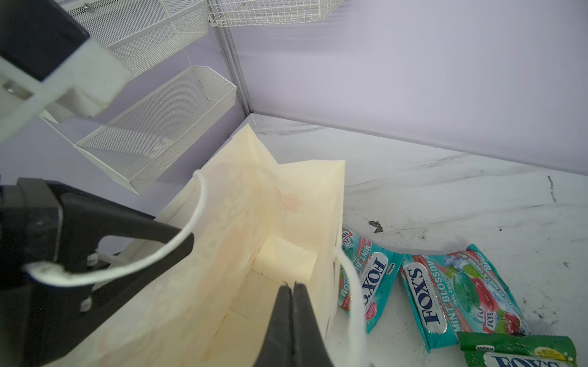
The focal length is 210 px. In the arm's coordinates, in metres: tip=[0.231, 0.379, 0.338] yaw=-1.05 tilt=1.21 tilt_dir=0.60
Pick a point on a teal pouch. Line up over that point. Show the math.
Teal pouch: pixel (376, 263)
Where the gripper would land: (328, 353)
Error right in the image ≈ 0.102 m
Error up in the image ≈ 0.113 m
Image right, in the arm's axes = (cos(yaw), sin(yaw)) = (cos(-1.05), sin(-1.05)) = (0.498, -0.867)
Image up, in the arm's axes = (-sin(yaw), cos(yaw)) = (0.867, 0.498)
Move = error right × image right + error up × image up = 0.102 × (0.498, -0.867) + 0.113 × (0.867, 0.498) = (0.149, -0.032) m
Target = tip + move = (0.231, 0.379) + (0.149, -0.032) = (0.380, 0.347) m
Distance to move = √(0.149² + (-0.032)²) = 0.152 m
Lined up to begin with (within 0.02 m)? 0.152 ≥ 0.02, so no
